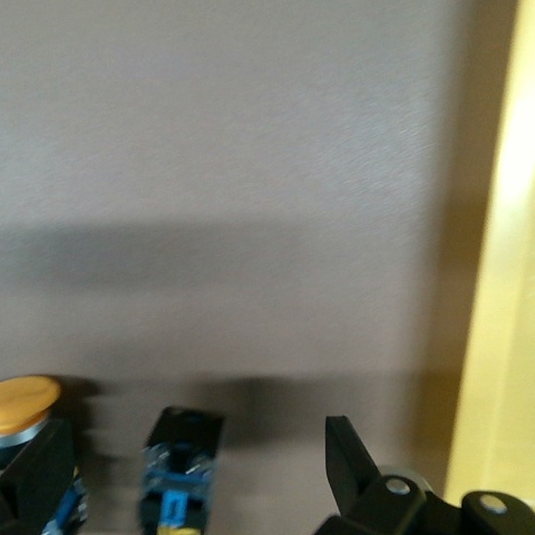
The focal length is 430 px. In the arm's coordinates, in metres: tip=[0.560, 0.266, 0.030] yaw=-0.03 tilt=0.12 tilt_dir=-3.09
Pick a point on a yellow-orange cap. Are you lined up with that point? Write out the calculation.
Yellow-orange cap: pixel (10, 406)
Where the gripper would land: (212, 389)
Gap right in the picture: about -0.083 m
Gap up in the picture: about 0.001 m
Picture right, in the arm's axes = (cos(yaw), sin(yaw)) = (cos(-0.03), sin(-0.03)) = (1.000, -0.030)
Picture up, in the arm's axes = (-sin(yaw), cos(yaw)) = (0.030, 1.000)
Move = gap right * picture right + gap up * picture up = -0.083 * (1.000, -0.030) + 0.001 * (0.030, 1.000) = (-0.083, 0.003) m
Target = tip + move = (0.560, 0.266) + (-0.083, 0.003) = (0.477, 0.269) m
Length of the move = sqrt((-0.083)^2 + 0.003^2) = 0.083 m
Lined up (within 0.02 m)? 0.083 >= 0.02, so no
